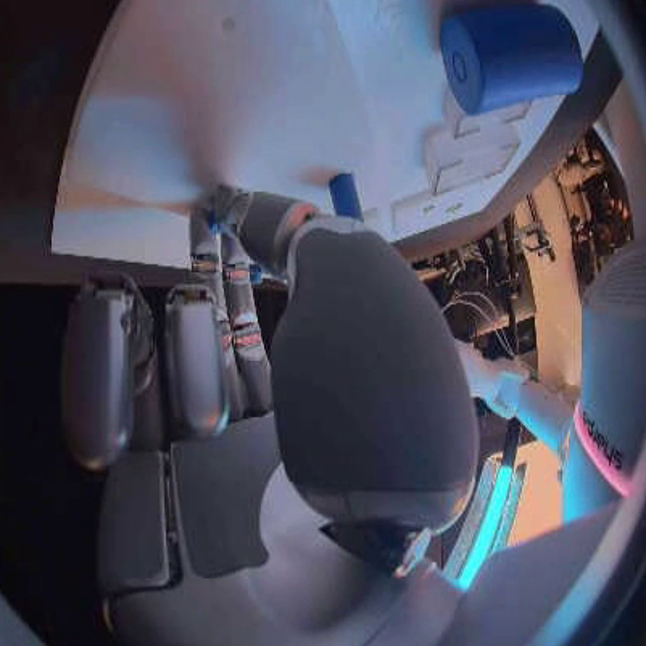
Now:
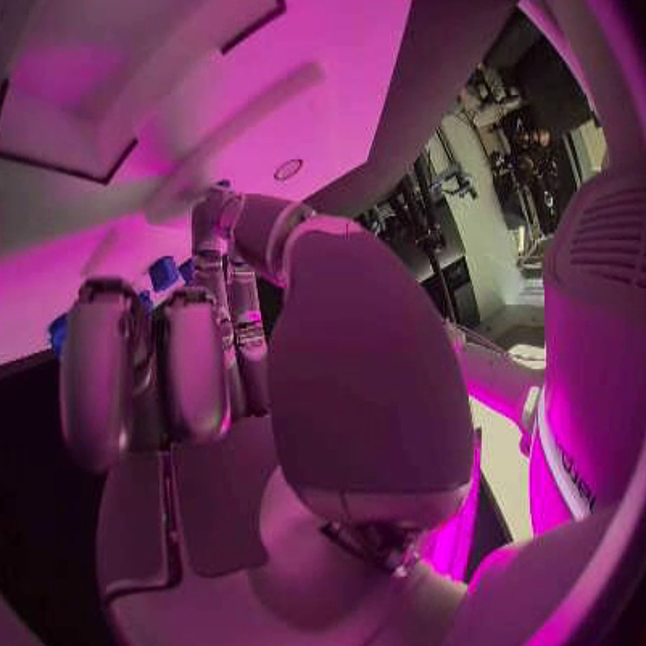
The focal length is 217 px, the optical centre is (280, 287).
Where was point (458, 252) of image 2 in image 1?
[531, 309]
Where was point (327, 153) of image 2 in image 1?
[468, 203]
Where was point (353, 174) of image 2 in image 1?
[469, 217]
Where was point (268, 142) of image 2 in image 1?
[456, 194]
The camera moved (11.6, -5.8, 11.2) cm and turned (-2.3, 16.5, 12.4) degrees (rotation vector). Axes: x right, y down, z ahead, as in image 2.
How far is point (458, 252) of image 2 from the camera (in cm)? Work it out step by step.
Same point in image 1: (531, 309)
Lens distortion: too large to triangulate
Depth ≈ 112.2 cm
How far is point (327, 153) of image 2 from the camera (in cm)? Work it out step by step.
Same point in image 1: (468, 203)
Lens distortion: too large to triangulate
Depth ≈ 16.0 cm
